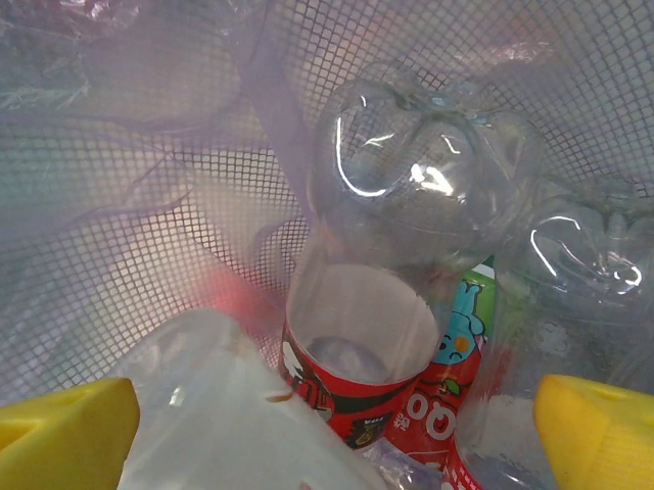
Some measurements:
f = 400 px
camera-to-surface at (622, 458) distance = 67 millimeters
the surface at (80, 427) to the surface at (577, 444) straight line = 96 millimeters
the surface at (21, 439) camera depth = 64 millimeters
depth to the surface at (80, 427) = 74 millimeters
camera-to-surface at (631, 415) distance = 70 millimeters
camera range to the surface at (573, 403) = 79 millimeters
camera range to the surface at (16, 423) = 70 millimeters
